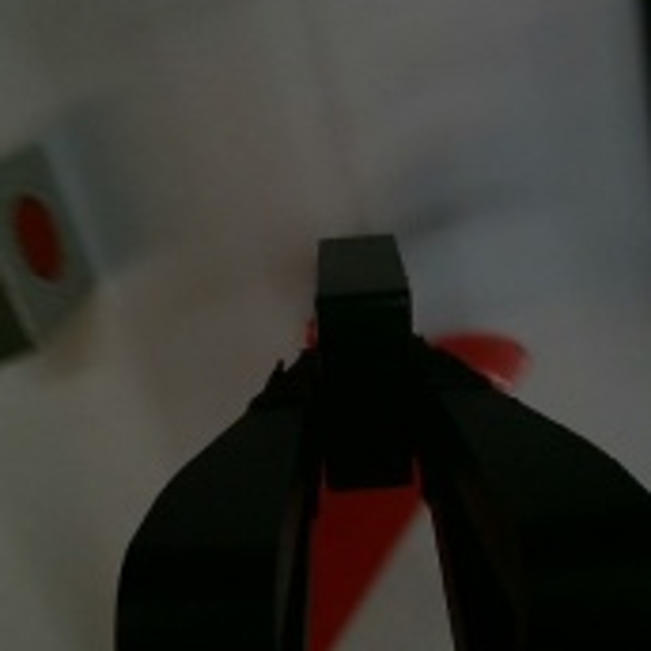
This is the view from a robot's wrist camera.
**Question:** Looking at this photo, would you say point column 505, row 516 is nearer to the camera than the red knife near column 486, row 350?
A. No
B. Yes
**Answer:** B.

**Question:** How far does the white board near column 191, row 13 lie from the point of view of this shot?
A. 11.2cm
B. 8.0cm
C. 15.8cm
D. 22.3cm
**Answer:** C.

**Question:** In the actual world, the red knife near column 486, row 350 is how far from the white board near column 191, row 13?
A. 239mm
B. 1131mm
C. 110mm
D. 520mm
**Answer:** C.

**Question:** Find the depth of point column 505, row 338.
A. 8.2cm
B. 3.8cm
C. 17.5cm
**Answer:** C.

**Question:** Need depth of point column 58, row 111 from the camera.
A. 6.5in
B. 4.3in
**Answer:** A.

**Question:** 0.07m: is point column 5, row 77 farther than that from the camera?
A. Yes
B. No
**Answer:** A.

